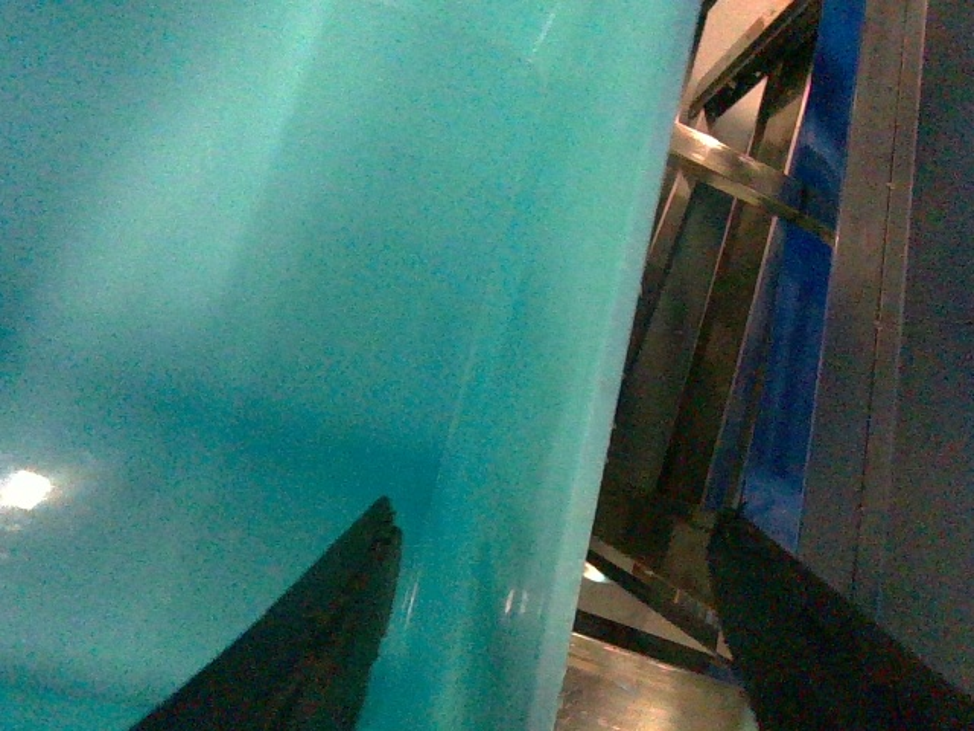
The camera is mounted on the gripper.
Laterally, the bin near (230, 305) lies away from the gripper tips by 8.1 centimetres left.
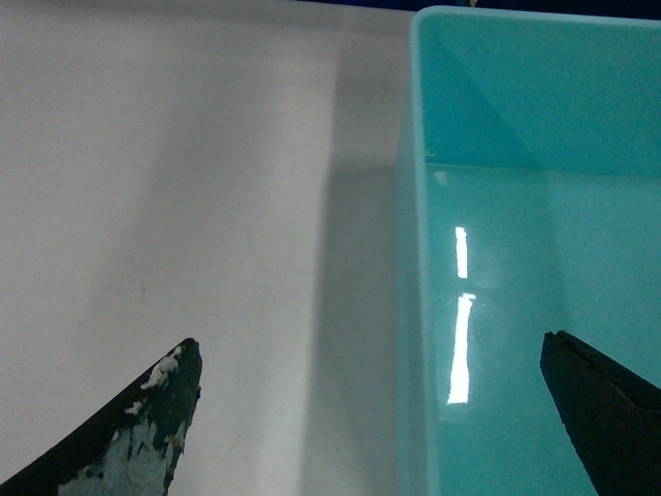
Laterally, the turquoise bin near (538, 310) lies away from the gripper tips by 10.3 centimetres right.
